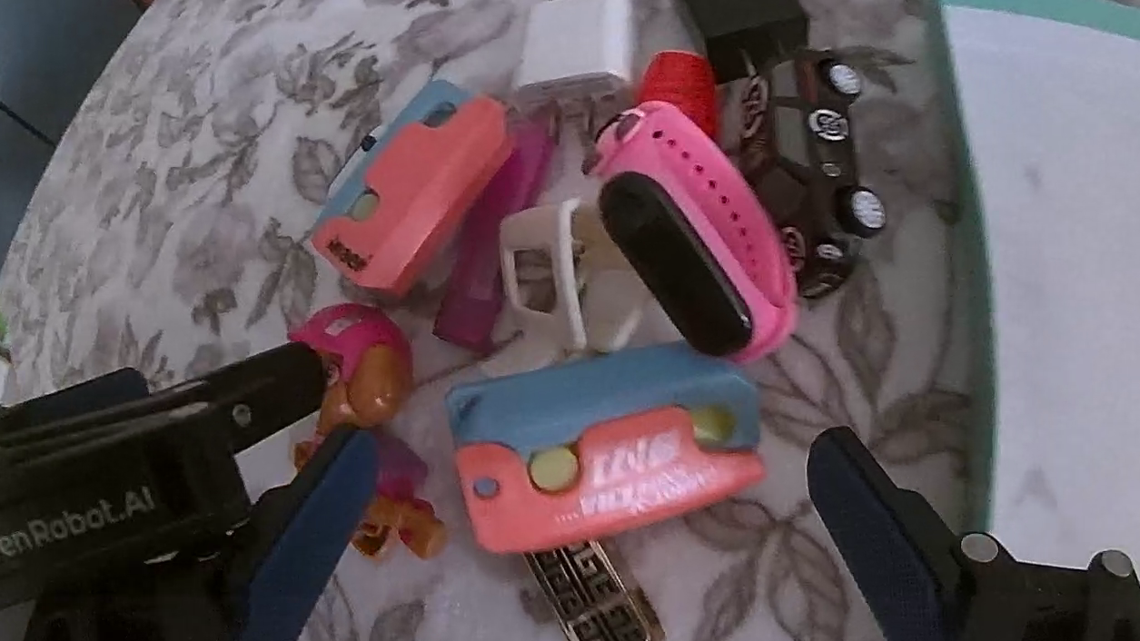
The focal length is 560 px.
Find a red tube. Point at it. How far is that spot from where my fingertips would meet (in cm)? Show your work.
Where the fingertips would meet: pixel (592, 423), depth ~ 12.9 cm
Red tube: pixel (683, 83), depth ~ 16.5 cm
Ahead = object depth - fingertip depth = 16.5 - 12.9 = 3.6 cm
Right of the fingertips ~ 2.8 cm
Down from the fingertips ~ -9.4 cm
Total distance = sqrt(ahead**2 + right**2 + down**2) = sqrt(3.6**2 + 2.8**2 + (-9.4)**2) = 10.4 cm
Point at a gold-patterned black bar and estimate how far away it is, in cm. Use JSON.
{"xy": [597, 606], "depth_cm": 11.7}
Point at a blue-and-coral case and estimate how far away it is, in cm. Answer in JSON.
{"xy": [604, 447], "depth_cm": 11.1}
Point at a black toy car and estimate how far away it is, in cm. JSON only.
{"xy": [828, 166], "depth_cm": 12.8}
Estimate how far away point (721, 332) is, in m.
0.11
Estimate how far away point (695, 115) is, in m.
0.16
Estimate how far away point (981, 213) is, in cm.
11.0
